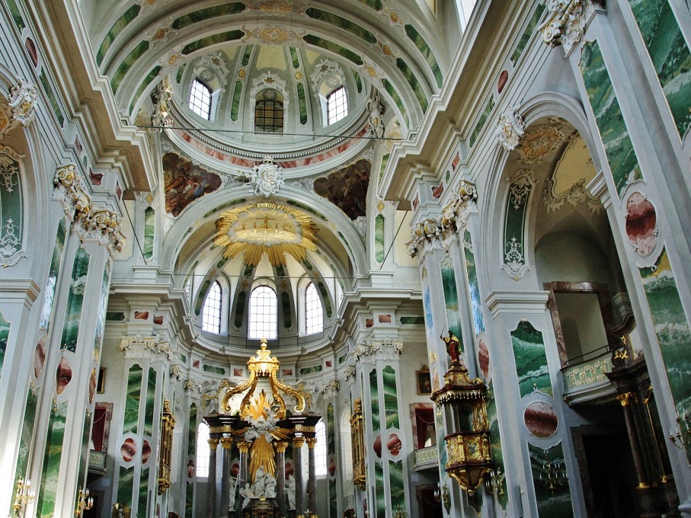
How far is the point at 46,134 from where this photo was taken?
9.38 metres

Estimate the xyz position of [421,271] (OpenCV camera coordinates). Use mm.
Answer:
(1571, 259, 12799)

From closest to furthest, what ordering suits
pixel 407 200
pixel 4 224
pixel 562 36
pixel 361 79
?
pixel 562 36
pixel 4 224
pixel 407 200
pixel 361 79

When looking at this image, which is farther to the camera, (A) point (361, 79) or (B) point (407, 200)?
(A) point (361, 79)

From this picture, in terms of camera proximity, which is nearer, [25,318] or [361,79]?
[25,318]

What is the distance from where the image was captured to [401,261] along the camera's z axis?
20171 millimetres

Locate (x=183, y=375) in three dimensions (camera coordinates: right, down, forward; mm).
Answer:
(-6063, 4368, 23034)

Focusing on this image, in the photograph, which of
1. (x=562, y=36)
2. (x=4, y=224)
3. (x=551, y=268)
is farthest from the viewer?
(x=551, y=268)

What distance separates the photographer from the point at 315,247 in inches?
908

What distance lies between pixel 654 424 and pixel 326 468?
16.9 m

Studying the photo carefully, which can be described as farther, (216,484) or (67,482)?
(216,484)

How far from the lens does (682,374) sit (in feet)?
17.2

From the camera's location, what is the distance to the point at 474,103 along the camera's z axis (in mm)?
11029

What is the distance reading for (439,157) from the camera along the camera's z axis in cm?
1252

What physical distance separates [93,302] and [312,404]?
1541 cm

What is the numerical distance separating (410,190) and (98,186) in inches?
248

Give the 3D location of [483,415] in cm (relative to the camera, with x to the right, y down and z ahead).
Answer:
(224, 254, 1008)

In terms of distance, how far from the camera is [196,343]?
2366 cm

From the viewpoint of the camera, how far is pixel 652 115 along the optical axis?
19.1 feet

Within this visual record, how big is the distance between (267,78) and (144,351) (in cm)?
1006

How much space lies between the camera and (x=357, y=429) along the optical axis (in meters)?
20.0

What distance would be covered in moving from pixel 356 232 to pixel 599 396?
40.1ft

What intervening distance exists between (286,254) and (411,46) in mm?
14578
